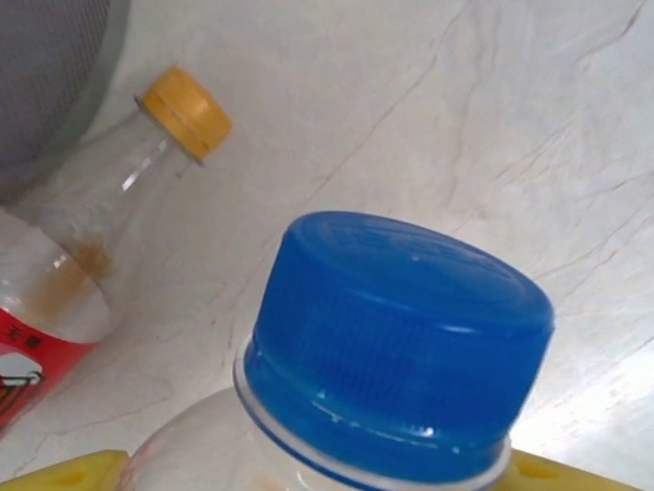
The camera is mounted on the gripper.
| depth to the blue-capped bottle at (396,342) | 68 millimeters. |
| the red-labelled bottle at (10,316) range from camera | 162 millimeters. |
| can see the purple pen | No. |
